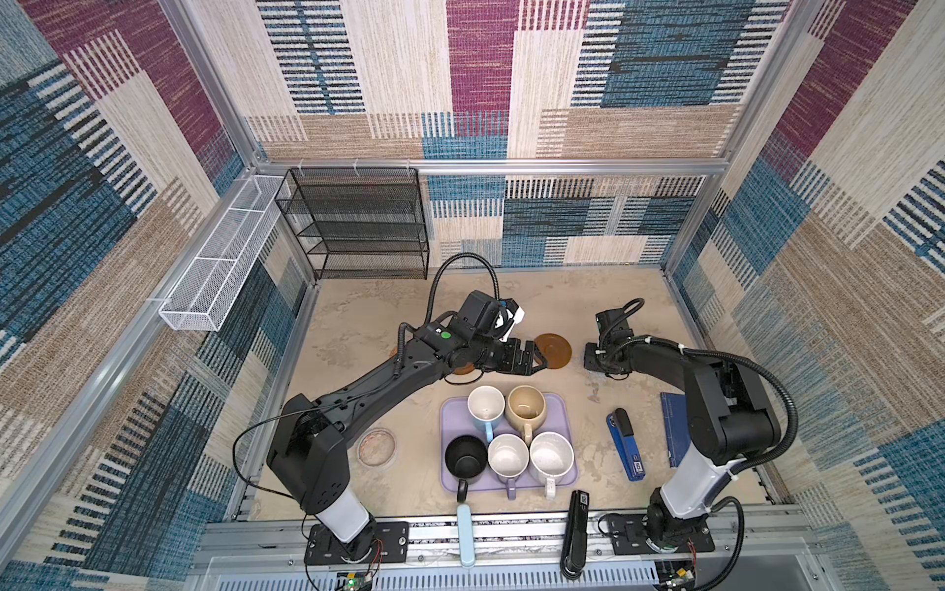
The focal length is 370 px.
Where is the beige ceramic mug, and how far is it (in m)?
(525, 409), 0.914 m
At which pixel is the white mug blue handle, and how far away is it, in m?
(485, 404), 0.888 m
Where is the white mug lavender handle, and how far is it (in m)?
(508, 455), 0.837 m
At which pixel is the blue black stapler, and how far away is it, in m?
(623, 436), 0.839 m
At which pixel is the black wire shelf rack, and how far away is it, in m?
(368, 226), 1.133 m
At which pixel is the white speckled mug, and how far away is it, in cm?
(551, 453), 84.4 cm
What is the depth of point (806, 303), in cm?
74.8
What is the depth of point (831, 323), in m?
0.695
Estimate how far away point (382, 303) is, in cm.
115.2
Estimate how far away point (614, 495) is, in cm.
80.4
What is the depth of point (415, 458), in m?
0.854
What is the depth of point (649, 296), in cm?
115.5
